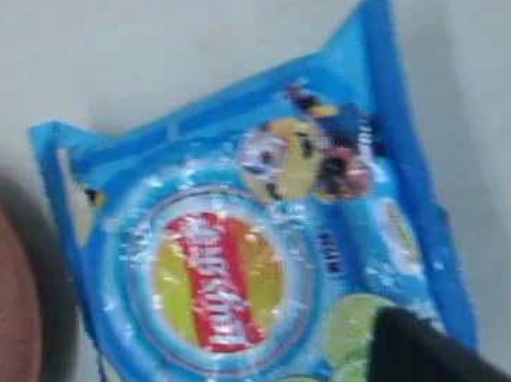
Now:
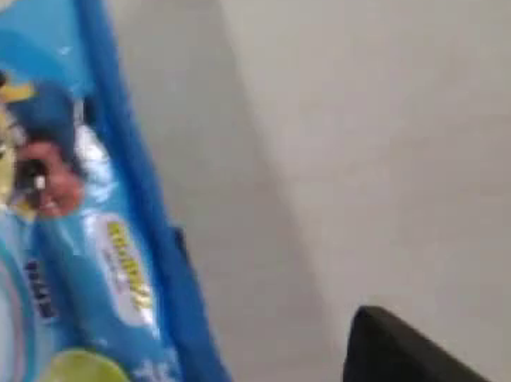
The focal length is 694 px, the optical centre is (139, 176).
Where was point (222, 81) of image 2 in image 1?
[449, 112]
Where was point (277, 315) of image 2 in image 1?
[485, 288]
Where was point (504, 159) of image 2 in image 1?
out of view
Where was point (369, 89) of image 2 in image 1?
out of view
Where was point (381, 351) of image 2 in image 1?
on the gripper
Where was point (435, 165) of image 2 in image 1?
out of view
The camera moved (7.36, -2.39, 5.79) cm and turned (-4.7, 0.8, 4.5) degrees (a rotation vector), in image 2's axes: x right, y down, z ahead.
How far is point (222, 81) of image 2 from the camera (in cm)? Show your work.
Same point in image 1: (449, 112)
Lens distortion: small
With the camera's turn undone = (449, 112) rotated by (4.7, -0.8, -4.5) degrees = (433, 31)
Shift in x = 433 - 222 = 211 px
Pixels from centre = 433 - 139 = 294 px
Depth = (focal length · move right - pixels from centre · move ahead) / shift = (694 · 7.36 - 294 · 5.79) / 211 = (5107.84 - 1702.26) / 211 = 3405.58 / 211 = 16.1 cm
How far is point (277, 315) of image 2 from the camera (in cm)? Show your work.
Same point in image 1: (485, 288)
Lens distortion: small
With the camera's turn undone = (485, 288) rotated by (4.7, -0.8, -4.5) degrees = (476, 203)
Shift in x = 476 - 277 = 199 px
Pixels from centre = 476 - 139 = 337 px
Depth = (focal length · move right - pixels from centre · move ahead) / shift = (694 · 7.36 - 337 · 5.79) / 199 = (5107.84 - 1951.23) / 199 = 3156.61 / 199 = 15.9 cm
